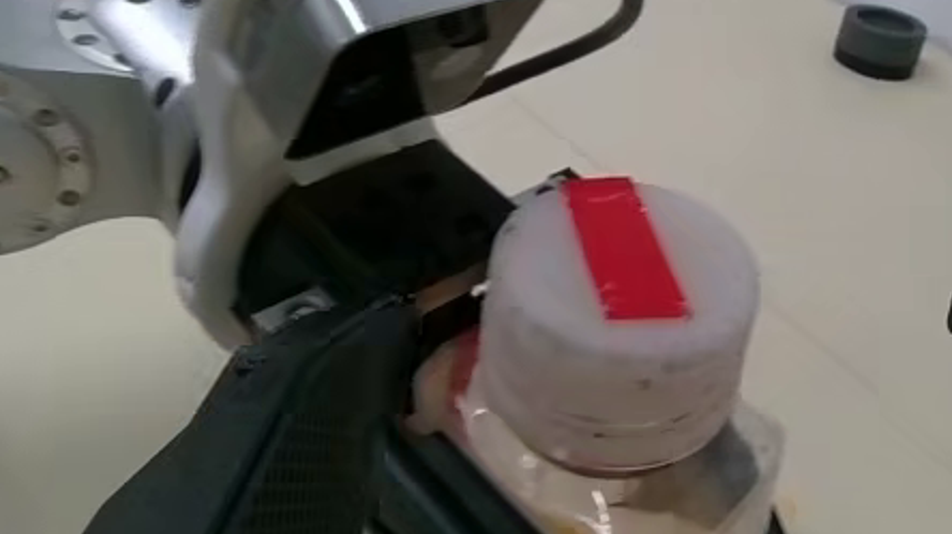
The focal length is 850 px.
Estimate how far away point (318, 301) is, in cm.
15.6
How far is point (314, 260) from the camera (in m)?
0.16
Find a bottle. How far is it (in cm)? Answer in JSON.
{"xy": [592, 397], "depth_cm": 10.8}
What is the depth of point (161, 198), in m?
0.21
